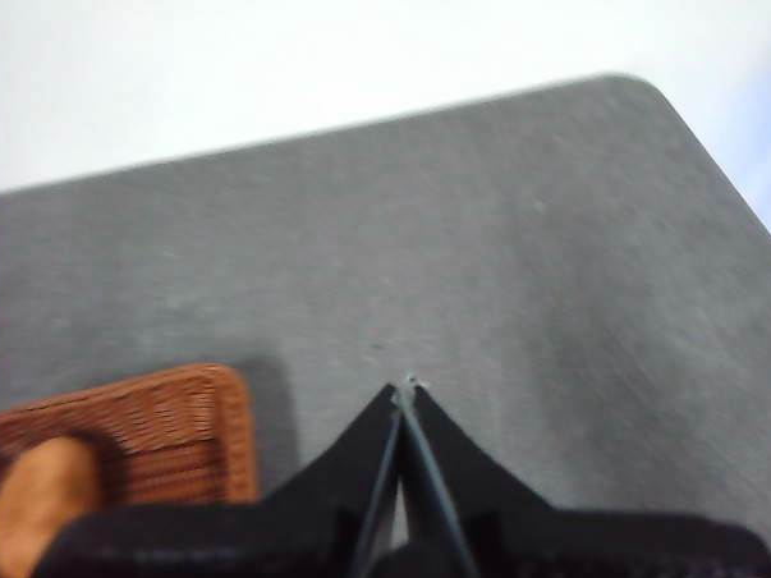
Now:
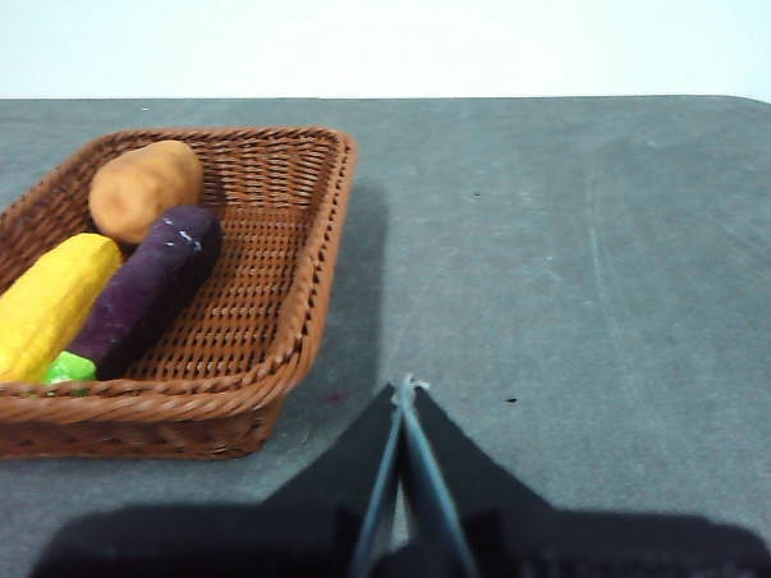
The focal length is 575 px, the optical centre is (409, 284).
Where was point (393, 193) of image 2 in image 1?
[290, 362]
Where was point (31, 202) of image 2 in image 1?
out of view
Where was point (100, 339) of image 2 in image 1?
out of view
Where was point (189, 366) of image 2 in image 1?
out of view
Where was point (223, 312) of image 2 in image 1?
out of view
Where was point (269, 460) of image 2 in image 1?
out of view
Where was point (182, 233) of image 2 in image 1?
out of view
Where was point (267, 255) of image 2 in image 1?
hidden
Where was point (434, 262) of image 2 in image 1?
hidden
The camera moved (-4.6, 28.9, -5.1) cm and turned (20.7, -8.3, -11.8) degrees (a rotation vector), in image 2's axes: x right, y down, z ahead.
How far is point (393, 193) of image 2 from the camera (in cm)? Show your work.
Match in image 1: (290, 362)
Lens distortion: small
Corrected for the turn = (290, 362) rotated by (-20.7, 8.3, 11.8) degrees = (329, 568)
Parallax in y = 568 − 193 = 375 px
Pixels from centre = 568 − 284 = 284 px
Depth = (focal length × move down − pixels from centre × move ahead) / parallax = (575 × 28.9 − 284 × (-5.1)) / 375 = (16617.5 − (-1448.4)) / 375 = 18065.9 / 375 = 48.2 cm
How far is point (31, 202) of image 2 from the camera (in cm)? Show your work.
Match in image 1: out of view, so can't triangulate
Depth by eye ≈ 33.1 cm
